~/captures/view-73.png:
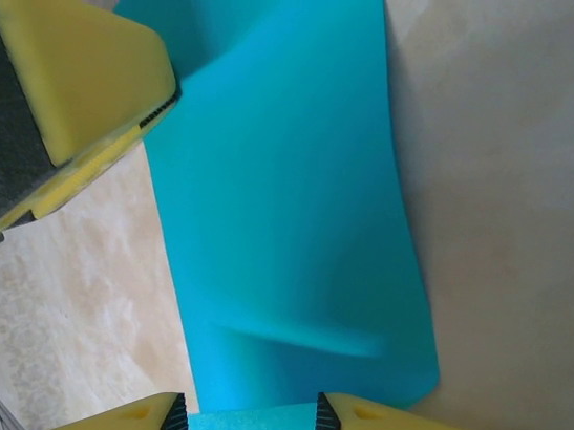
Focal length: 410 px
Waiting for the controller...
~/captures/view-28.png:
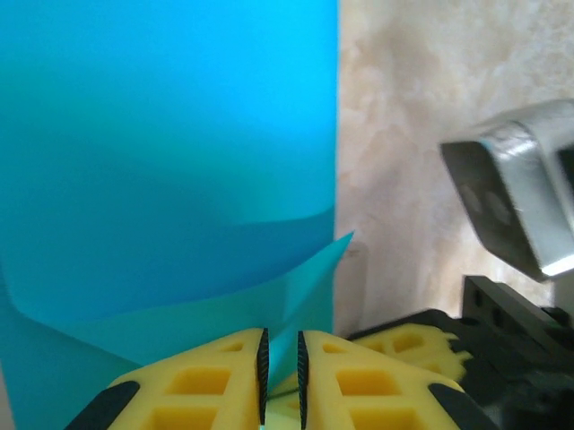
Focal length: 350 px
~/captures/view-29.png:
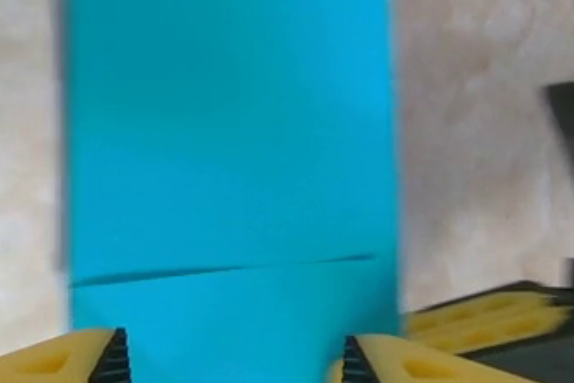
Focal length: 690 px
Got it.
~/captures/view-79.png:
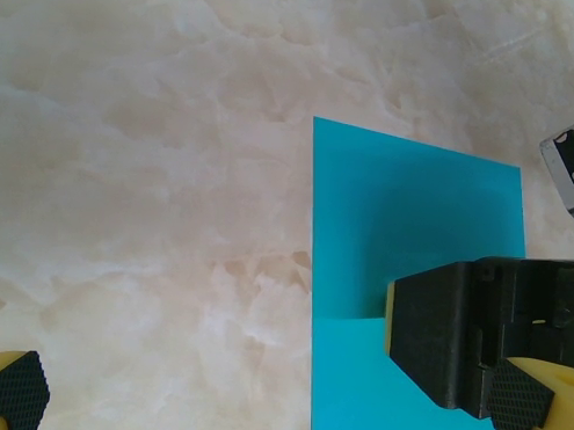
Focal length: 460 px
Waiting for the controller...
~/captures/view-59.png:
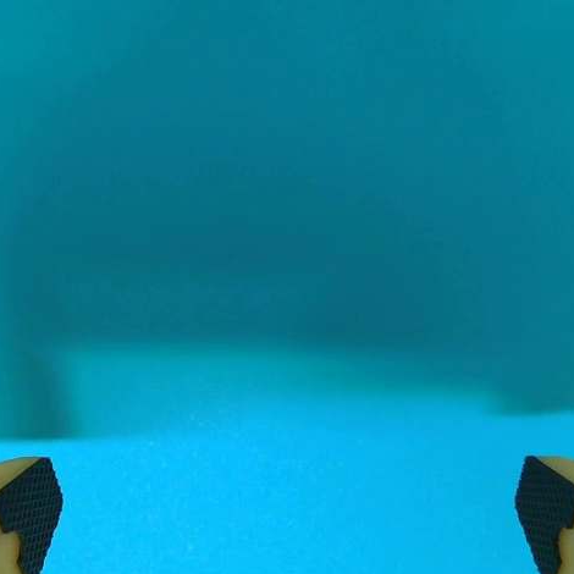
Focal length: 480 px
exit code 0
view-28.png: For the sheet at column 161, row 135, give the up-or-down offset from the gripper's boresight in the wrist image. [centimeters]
up: 5.3cm

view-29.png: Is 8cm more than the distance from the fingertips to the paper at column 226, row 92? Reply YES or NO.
NO

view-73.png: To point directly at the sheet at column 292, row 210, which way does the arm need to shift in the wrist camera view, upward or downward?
up

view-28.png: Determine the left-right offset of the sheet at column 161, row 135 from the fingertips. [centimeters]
left: 2.9cm

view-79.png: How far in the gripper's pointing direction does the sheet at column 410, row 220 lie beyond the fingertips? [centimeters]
16.8cm

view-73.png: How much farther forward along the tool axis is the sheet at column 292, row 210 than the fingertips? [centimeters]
3.0cm

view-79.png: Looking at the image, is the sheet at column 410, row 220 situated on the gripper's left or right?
right

